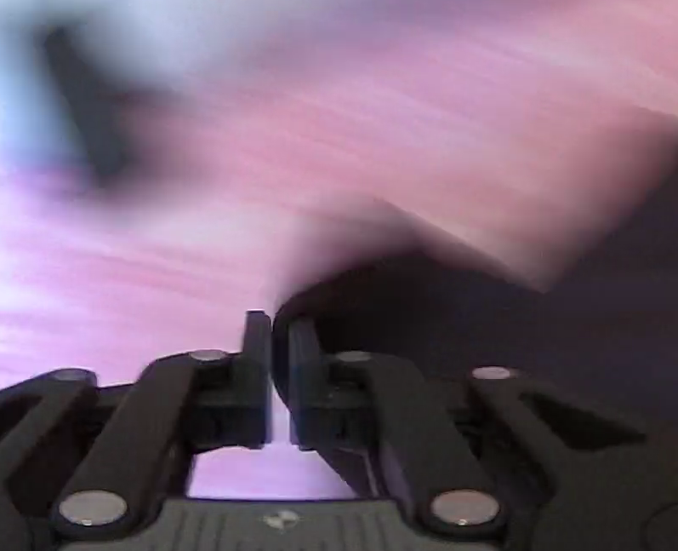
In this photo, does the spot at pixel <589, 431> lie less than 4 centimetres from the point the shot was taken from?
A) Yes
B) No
B
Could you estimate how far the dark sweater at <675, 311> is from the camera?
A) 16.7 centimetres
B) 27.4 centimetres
B
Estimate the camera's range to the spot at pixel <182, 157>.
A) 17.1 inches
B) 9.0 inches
A
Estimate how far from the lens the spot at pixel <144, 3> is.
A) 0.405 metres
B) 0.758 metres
A
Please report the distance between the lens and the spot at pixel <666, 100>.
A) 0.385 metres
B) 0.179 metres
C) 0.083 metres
A
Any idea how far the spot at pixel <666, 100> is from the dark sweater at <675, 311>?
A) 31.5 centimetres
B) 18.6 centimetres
B
